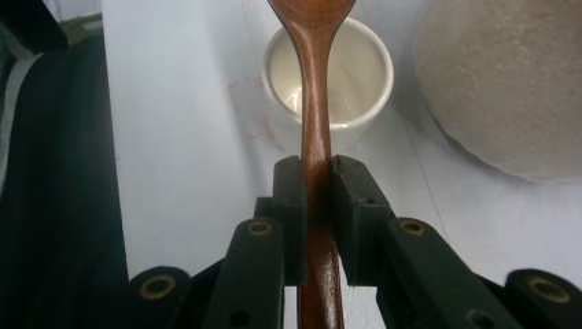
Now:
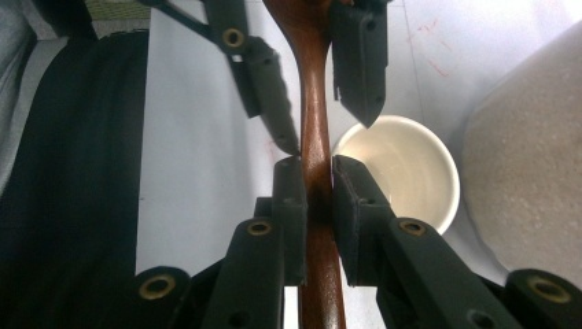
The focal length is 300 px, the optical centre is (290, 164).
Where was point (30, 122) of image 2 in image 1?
[16, 127]
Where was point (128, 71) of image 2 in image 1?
[98, 66]
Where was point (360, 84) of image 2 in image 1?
moved
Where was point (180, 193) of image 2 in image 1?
[151, 148]
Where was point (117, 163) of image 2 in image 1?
[101, 149]
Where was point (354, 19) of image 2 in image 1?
moved
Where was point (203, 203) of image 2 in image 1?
[174, 152]
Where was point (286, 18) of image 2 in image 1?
moved
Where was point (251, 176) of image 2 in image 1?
[216, 120]
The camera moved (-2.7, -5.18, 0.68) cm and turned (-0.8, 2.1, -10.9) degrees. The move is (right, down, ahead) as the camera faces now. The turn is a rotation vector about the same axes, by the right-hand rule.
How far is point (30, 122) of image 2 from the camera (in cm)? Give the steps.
In image 1: (16, 127)
Lens distortion: small
With the camera's turn undone = (16, 127) rotated by (0.8, -2.1, 10.9) degrees = (7, 67)
Parallax in y = 67 − 122 = -55 px
Pixels from centre = 67 − 164 = -97 px
Depth = (focal length × move down − pixels from centre × move ahead) / parallax = (300 × (-5.18) − (-97) × 0.68) / (-55) = (-1554 − (-65.96)) / (-55) = -1488.04 / (-55) = 27.1 cm
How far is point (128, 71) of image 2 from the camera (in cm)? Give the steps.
In image 1: (98, 66)
Lens distortion: small
With the camera's turn undone = (98, 66) rotated by (0.8, -2.1, 10.9) degrees = (104, 22)
Parallax in y = 22 − 71 = -49 px
Pixels from centre = 22 − 164 = -142 px
Depth = (focal length × move down − pixels from centre × move ahead) / parallax = (300 × (-5.18) − (-142) × 0.68) / (-49) = (-1554 − (-96.56)) / (-49) = -1457.44 / (-49) = 29.7 cm
